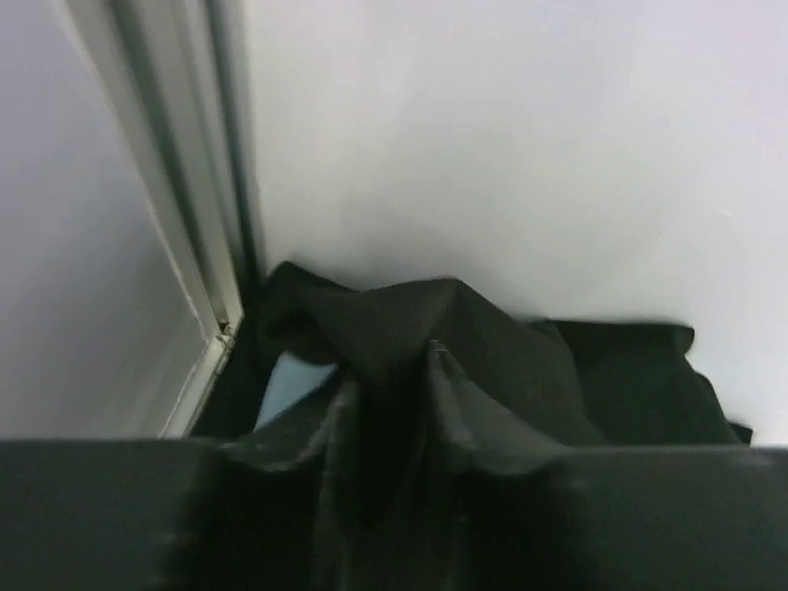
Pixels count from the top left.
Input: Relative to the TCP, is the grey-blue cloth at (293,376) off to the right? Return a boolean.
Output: False
